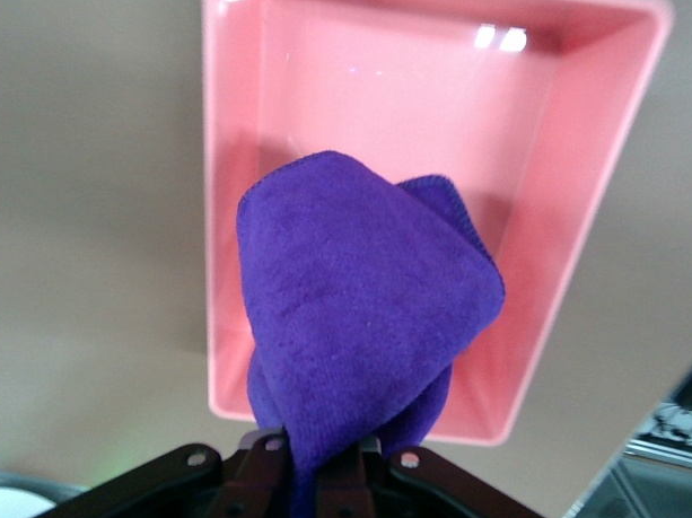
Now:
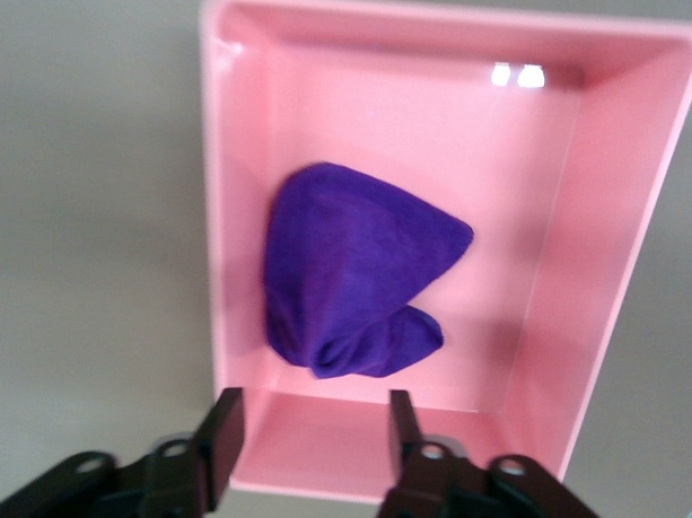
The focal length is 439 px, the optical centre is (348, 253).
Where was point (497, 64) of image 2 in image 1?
[483, 26]
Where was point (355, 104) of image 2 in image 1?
[343, 58]
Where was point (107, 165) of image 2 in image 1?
[97, 109]
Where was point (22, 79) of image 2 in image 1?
[5, 14]
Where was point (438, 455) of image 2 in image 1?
on the gripper
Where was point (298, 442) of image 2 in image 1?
hidden
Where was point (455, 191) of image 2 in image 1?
[435, 148]
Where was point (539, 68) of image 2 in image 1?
[522, 31]
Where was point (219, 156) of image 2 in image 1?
[215, 103]
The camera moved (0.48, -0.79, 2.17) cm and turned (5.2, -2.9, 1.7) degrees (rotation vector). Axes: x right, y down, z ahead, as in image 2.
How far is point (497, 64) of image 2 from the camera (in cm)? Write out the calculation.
Same point in image 1: (483, 26)
Lens distortion: small
Corrected for the turn = (483, 26) rotated by (-5.2, 2.9, -1.7) degrees = (495, 67)
Disparity in y = 67 − 64 = 3 px, too small to triangulate
Depth by eye ≈ 30.0 cm
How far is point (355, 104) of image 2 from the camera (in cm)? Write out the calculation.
Same point in image 1: (343, 58)
Lens distortion: small
Corrected for the turn = (343, 58) rotated by (-5.2, 2.9, -1.7) degrees = (360, 104)
Disparity in x = 360 − 355 = 5 px, too small to triangulate
Depth by eye ≈ 31.5 cm
